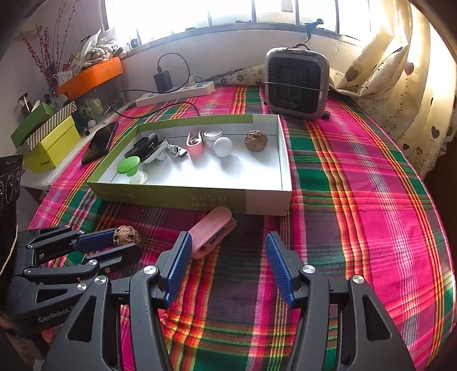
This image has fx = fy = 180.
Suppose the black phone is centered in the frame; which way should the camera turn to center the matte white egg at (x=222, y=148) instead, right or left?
Right.
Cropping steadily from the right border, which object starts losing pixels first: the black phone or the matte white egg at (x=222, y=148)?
The matte white egg.
